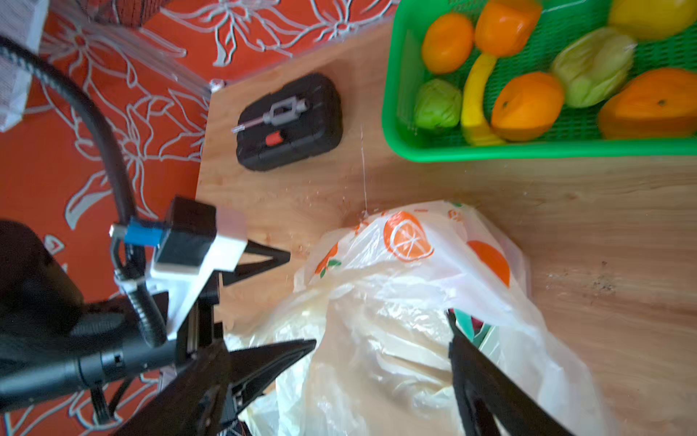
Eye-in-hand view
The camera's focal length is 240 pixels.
Query: Someone directly behind the camera, looking where it looks, wants to face the green basket at x=490, y=151. Should they turn right or left?
Result: Right
Query: In a per-half count of items, which half's total, left or right, does the green basket at x=490, y=151 not add to?
Result: Left
